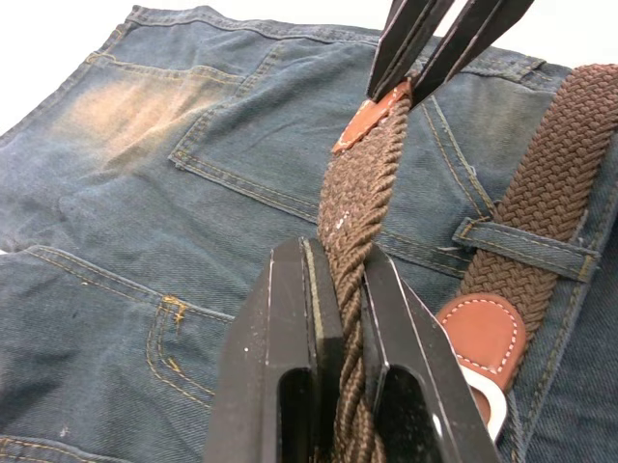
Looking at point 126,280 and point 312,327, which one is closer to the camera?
point 312,327

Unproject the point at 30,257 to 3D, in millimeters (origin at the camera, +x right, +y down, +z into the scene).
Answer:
(-171, 15, 234)

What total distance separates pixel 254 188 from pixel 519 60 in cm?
18.1

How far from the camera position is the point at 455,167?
20.1 centimetres

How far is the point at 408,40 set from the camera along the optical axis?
0.109 m

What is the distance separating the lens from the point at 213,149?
0.823 feet

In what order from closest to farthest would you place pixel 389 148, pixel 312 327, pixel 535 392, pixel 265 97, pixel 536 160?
pixel 312 327
pixel 389 148
pixel 535 392
pixel 536 160
pixel 265 97

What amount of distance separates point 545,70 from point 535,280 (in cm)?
14.6

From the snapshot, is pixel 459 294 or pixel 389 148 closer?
pixel 389 148

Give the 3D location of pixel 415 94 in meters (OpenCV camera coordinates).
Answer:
(0.032, -0.041, 0.113)

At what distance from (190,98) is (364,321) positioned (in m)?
0.278

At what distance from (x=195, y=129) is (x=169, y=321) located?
0.453 ft

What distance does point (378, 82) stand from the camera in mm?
116

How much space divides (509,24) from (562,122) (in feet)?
0.331

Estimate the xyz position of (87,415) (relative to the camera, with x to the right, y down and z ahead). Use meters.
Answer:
(-0.102, 0.085, 0.176)

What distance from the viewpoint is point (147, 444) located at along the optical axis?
6.37 inches

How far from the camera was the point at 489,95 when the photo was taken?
22.4 cm

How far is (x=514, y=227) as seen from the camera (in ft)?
0.542

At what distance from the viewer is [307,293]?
6.8 cm

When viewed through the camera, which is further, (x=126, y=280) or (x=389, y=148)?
(x=126, y=280)

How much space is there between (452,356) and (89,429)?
0.180 meters

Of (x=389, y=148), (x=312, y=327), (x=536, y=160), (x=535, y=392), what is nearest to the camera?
(x=312, y=327)

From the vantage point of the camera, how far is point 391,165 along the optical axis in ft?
0.264
